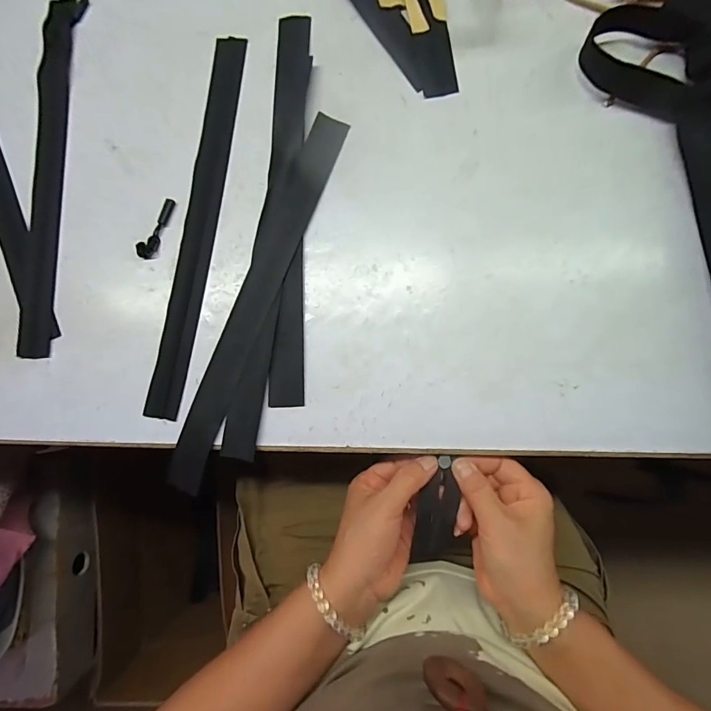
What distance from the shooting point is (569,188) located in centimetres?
34.5

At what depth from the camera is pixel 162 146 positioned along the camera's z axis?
1.221 ft

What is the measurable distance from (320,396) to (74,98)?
0.373m

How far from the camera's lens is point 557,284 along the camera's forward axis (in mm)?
338

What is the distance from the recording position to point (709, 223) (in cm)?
32.0

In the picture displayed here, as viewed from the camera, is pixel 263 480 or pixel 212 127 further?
pixel 263 480

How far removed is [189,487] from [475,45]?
0.456m

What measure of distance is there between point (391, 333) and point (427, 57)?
0.247 m

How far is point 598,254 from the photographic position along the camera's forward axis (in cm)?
33.9

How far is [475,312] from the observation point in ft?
1.124

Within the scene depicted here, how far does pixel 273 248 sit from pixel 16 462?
1.762 feet

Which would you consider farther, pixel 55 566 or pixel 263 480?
pixel 55 566

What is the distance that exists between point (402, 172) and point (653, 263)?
218mm

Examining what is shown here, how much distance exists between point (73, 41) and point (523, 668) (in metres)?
0.665

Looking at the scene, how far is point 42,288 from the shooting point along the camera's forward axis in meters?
0.370

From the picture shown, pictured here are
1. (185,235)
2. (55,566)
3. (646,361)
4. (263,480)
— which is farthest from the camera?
(55,566)

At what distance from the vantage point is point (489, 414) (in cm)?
33.6

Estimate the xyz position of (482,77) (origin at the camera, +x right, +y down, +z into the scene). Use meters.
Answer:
(0.110, -0.241, 0.356)

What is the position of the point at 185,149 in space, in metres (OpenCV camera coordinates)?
(-0.156, -0.188, 0.370)

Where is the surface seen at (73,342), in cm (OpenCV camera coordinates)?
(-26.0, -1.2, 36.8)

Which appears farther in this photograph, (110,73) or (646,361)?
(110,73)

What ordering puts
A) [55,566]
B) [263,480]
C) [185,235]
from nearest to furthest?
[185,235]
[263,480]
[55,566]

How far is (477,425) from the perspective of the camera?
1.102 feet
